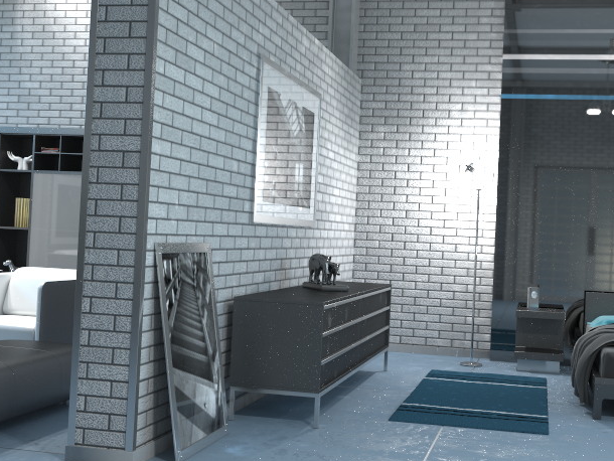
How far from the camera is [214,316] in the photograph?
464 centimetres

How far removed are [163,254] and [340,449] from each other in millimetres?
1295

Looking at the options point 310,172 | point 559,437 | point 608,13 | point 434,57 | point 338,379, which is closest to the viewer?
point 559,437

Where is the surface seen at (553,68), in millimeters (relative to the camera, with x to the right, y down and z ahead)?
(2159, -1418, 7703)

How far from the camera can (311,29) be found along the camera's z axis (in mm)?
8429

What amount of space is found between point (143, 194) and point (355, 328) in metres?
2.29

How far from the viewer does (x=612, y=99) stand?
757 cm

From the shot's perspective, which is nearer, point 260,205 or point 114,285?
point 114,285

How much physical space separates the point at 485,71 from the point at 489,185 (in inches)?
46.7

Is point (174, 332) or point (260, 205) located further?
point (260, 205)

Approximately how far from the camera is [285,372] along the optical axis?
4879 millimetres

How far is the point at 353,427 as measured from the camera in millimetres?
4907

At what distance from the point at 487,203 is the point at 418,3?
6.43 ft

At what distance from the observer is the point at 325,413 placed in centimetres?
527

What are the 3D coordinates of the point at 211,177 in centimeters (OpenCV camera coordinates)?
(-50, -28, 470)

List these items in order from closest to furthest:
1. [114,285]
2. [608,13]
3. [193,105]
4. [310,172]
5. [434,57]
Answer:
[114,285]
[193,105]
[310,172]
[608,13]
[434,57]

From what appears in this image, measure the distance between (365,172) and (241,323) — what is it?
360 cm

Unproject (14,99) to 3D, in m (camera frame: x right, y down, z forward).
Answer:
(-2.96, -1.33, 9.21)

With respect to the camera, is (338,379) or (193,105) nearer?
(193,105)

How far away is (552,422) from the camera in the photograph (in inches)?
206

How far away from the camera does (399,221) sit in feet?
26.8

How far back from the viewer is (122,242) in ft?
13.0

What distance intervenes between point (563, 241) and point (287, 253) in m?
2.81
